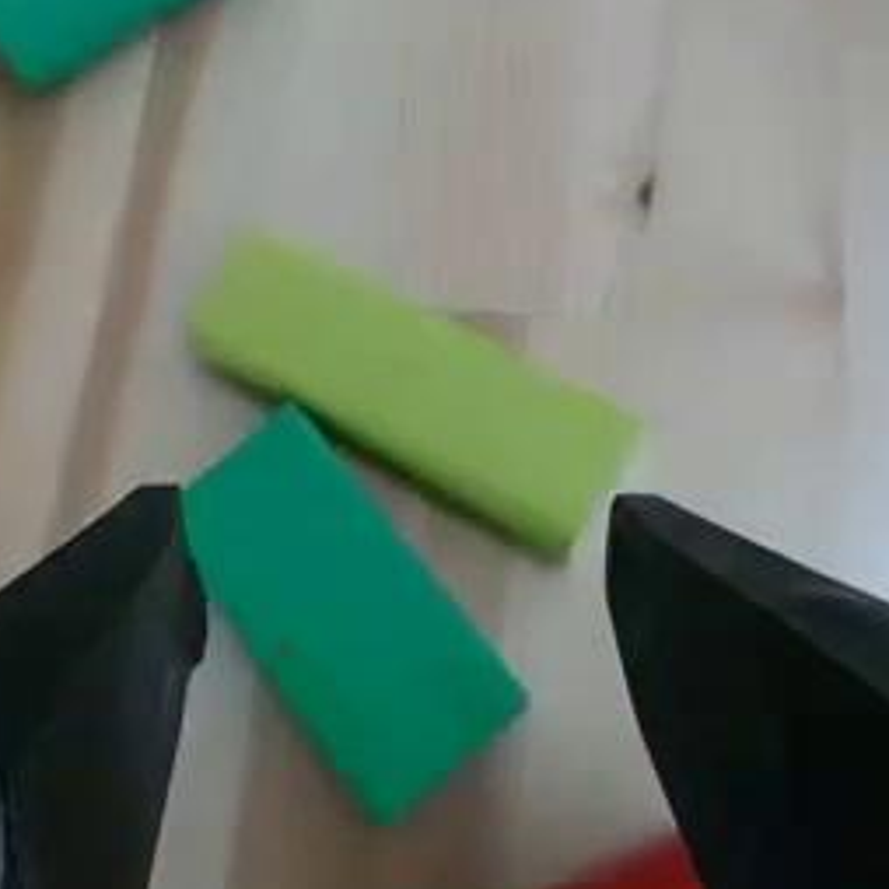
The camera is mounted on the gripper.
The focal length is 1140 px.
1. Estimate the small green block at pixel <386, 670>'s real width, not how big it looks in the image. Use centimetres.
approximately 2.9 centimetres
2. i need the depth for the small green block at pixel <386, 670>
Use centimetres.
approximately 17.0 centimetres
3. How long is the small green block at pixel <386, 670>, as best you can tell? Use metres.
approximately 0.059 metres
